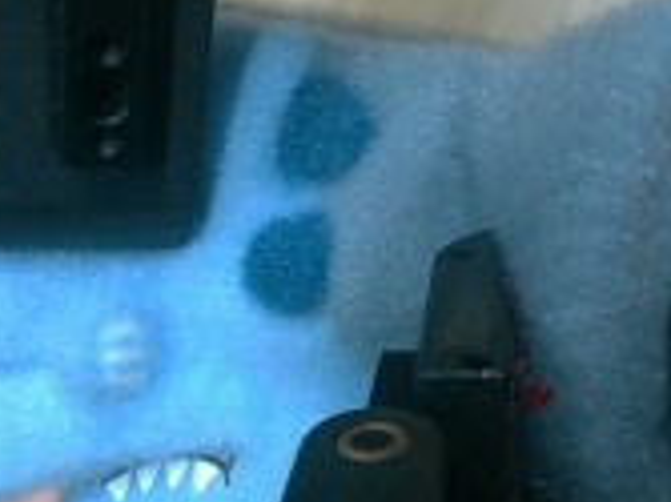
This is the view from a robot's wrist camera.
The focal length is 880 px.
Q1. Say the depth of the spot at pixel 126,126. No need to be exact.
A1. Around 9 centimeters

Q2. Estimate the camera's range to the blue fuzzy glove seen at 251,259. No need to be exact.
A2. Around 11 centimeters

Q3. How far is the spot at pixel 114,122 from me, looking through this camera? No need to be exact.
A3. Around 9 centimeters

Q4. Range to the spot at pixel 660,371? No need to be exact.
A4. Around 8 centimeters

